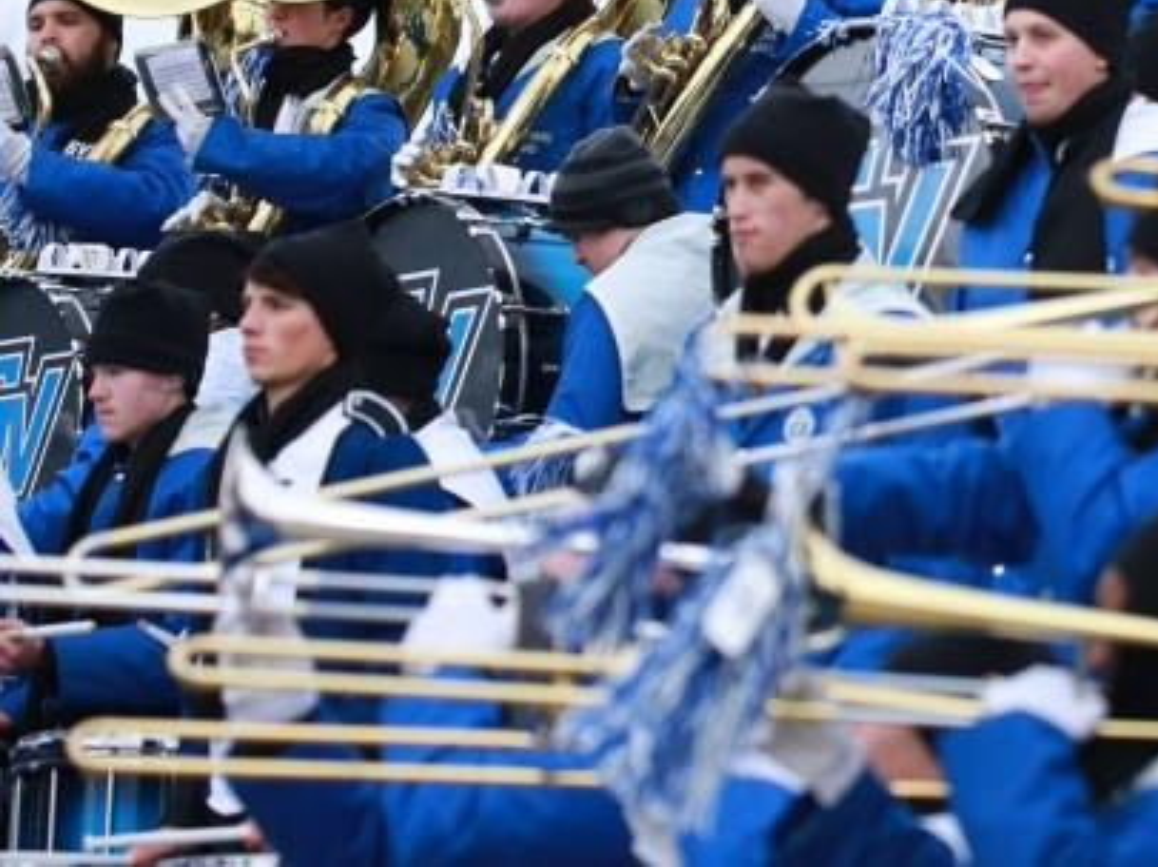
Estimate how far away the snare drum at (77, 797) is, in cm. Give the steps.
Edge pixels: (0, 789), (179, 789)
Real size ≈ 34.2 cm
Size in the image = 179 - 0 = 179 px
Focal length ≈ 9600 px
Depth = focal length * real size / size in the image = 9600 * 34.2 / 179 = 1834.2 cm
